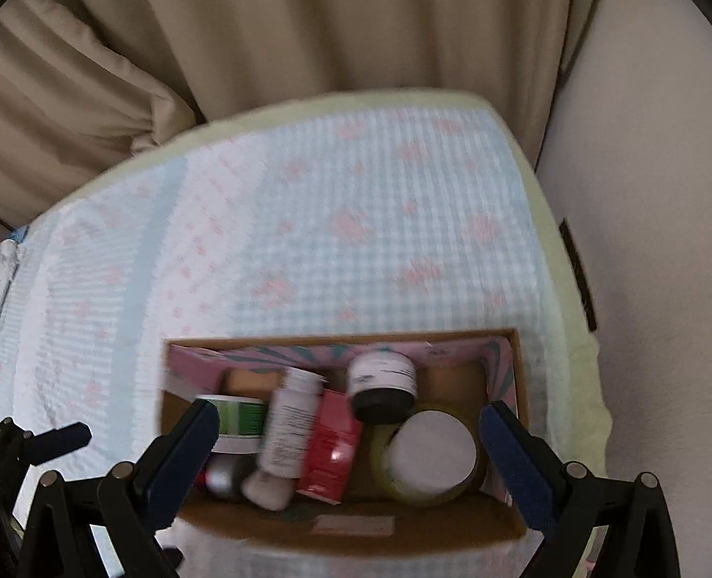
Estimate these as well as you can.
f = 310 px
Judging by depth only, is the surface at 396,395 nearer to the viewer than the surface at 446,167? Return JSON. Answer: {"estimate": true}
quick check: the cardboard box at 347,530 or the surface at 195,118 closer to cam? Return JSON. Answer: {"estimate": "cardboard box at 347,530"}
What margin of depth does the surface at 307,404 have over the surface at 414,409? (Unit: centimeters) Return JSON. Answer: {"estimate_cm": 3.6}
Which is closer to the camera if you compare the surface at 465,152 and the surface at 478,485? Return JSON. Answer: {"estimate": "surface at 478,485"}
